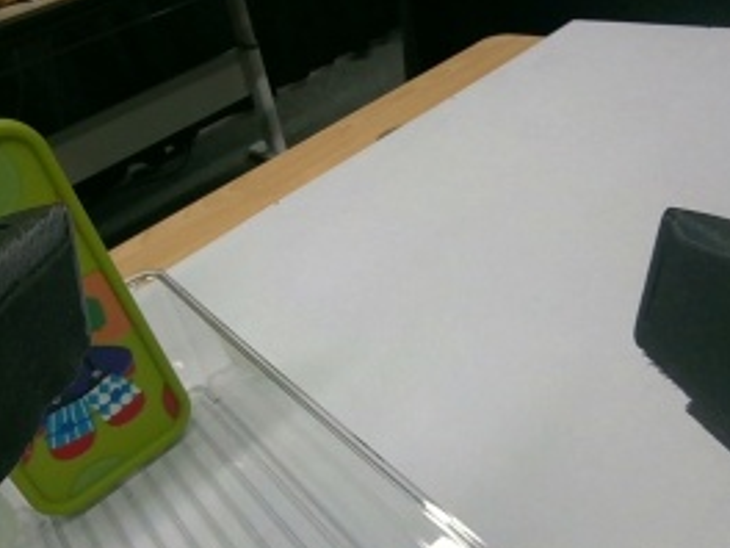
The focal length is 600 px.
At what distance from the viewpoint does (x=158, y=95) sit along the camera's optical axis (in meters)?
1.686

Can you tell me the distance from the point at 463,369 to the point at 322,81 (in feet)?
7.716

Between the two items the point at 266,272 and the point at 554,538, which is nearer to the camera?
the point at 554,538

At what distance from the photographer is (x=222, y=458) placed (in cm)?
26.0

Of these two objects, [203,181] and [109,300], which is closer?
[109,300]

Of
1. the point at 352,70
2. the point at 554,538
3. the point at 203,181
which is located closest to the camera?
the point at 554,538

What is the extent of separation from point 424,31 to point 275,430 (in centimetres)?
142.0

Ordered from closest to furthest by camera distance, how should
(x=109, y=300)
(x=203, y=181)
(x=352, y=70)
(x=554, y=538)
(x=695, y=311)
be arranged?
1. (x=695, y=311)
2. (x=554, y=538)
3. (x=109, y=300)
4. (x=203, y=181)
5. (x=352, y=70)

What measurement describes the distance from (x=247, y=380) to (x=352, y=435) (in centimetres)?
7.7

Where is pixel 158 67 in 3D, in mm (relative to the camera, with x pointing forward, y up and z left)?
(1702, 607, 607)

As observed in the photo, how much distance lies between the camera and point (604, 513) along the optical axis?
8.60 inches

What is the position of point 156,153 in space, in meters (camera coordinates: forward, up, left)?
(2.101, 0.435, 0.755)

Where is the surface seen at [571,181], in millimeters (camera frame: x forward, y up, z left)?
(391, 59, -130)

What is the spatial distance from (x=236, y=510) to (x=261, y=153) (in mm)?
1860

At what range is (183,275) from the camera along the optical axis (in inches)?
14.97

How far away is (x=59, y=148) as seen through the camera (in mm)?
1540

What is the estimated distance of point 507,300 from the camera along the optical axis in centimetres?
31.3

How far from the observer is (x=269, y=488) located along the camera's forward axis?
246mm

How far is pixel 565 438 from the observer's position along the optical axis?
24.4cm

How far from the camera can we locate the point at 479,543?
211mm

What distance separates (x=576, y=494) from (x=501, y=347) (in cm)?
7.8

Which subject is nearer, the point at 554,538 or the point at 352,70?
the point at 554,538

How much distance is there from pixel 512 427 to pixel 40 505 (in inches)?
7.64
